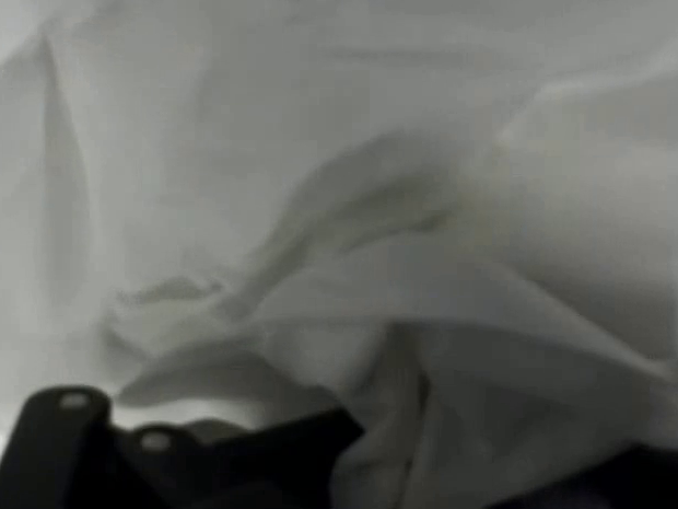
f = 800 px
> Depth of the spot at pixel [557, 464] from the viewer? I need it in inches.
4.9 inches
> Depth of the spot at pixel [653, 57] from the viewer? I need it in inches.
5.5 inches
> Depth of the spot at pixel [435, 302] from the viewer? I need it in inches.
5.3 inches
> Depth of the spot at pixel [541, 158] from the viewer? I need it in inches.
5.6 inches
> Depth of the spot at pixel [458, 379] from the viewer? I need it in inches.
5.2 inches
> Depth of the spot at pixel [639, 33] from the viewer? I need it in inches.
5.5 inches
